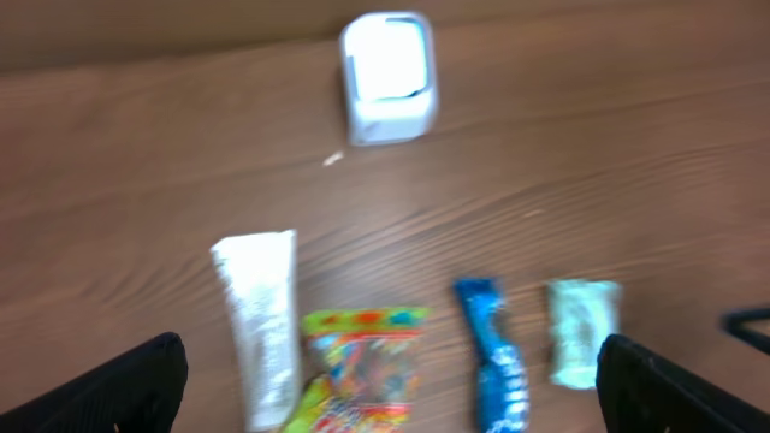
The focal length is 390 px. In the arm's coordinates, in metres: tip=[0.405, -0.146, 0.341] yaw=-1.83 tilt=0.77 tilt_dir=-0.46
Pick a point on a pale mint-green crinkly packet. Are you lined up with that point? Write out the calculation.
Pale mint-green crinkly packet: at (584, 300)
Where the gripper would land if lowered straight down: (327, 341)
Gap right in the picture: about 0.290 m
Gap up in the picture: about 0.046 m
Picture right, in the arm's axes = (cos(yaw), sin(yaw)) = (cos(-1.83), sin(-1.83)) = (-0.256, -0.967)
Picture up, in the arm's axes = (-sin(yaw), cos(yaw)) = (0.967, -0.256)
Move = gap right * picture right + gap up * picture up = 0.290 * (-0.256, -0.967) + 0.046 * (0.967, -0.256) = (-0.030, -0.292) m
New position = tip + move = (0.405, -0.146) + (-0.030, -0.292) = (0.375, -0.438) m
Length of the move = sqrt((-0.030)^2 + (-0.292)^2) = 0.294 m
Lined up (within 0.02 m)? 0.294 >= 0.02, so no
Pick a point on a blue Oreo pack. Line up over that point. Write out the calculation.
Blue Oreo pack: at (501, 391)
Where the gripper would land if lowered straight down: (327, 341)
Gap right in the picture: about 0.179 m
Gap up in the picture: about -0.049 m
Picture right, in the arm's axes = (cos(yaw), sin(yaw)) = (cos(-1.83), sin(-1.83)) = (-0.256, -0.967)
Picture up, in the arm's axes = (-sin(yaw), cos(yaw)) = (0.967, -0.256)
Move = gap right * picture right + gap up * picture up = 0.179 * (-0.256, -0.967) + (-0.049) * (0.967, -0.256) = (-0.093, -0.161) m
New position = tip + move = (0.405, -0.146) + (-0.093, -0.161) = (0.312, -0.307) m
Length of the move = sqrt((-0.093)^2 + (-0.161)^2) = 0.186 m
Already lined up (within 0.02 m)? 0.186 >= 0.02, so no
